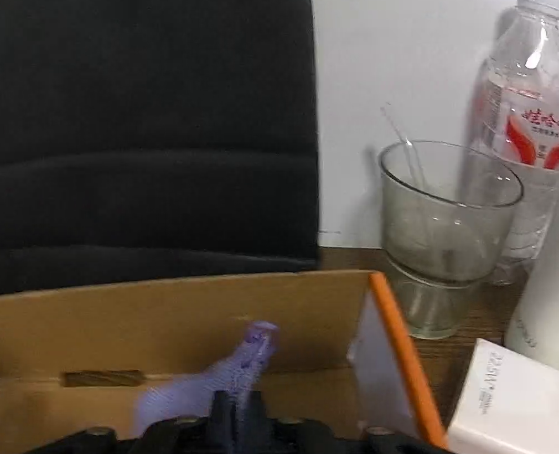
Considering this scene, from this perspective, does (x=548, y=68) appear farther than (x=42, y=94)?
Yes

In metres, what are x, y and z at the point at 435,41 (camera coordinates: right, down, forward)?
(0.110, -0.133, 0.255)

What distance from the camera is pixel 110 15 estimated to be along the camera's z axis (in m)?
0.165

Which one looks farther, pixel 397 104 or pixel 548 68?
pixel 397 104

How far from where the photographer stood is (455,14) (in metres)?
0.241

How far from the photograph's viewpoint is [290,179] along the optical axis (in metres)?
0.196

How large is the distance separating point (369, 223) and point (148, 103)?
0.682ft

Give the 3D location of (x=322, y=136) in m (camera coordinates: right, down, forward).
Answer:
(0.033, -0.068, 0.302)

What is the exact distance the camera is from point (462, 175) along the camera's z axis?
0.845 feet

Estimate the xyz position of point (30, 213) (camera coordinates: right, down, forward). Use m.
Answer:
(-0.157, -0.014, 0.229)

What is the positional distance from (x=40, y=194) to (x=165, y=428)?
19.4 cm

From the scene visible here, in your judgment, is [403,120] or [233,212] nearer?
[233,212]

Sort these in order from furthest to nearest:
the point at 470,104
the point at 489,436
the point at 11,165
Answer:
the point at 470,104 → the point at 11,165 → the point at 489,436

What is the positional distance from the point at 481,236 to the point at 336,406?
0.120 m

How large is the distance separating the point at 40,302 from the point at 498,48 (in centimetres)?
33.1

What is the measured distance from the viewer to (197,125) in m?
0.190

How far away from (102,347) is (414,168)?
0.216 meters

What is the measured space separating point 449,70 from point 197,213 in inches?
7.99

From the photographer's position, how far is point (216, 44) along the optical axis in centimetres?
16.7

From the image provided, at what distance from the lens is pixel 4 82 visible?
0.184m

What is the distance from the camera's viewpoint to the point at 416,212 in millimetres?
207

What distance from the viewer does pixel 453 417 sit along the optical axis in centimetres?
17.6

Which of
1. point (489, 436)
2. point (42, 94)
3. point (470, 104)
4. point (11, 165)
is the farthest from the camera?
point (470, 104)
